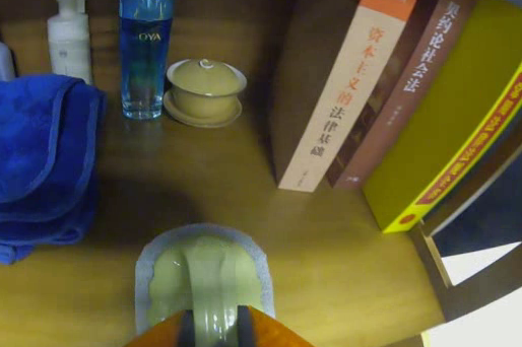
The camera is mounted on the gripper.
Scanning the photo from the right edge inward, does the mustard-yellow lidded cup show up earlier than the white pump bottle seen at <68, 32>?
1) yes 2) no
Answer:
1)
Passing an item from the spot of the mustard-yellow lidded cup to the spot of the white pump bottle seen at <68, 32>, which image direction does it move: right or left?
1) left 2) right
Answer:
1)
